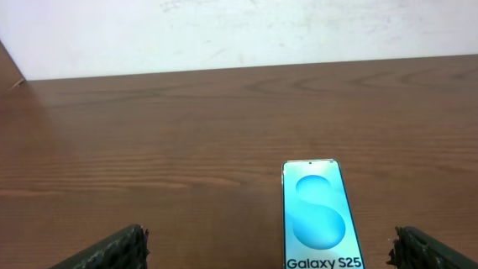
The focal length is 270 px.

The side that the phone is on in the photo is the right.
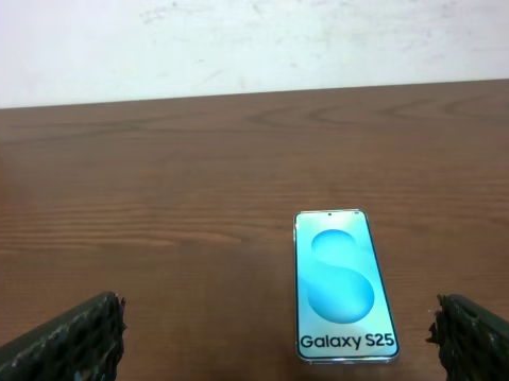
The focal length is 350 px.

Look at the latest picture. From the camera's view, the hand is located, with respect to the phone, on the left.
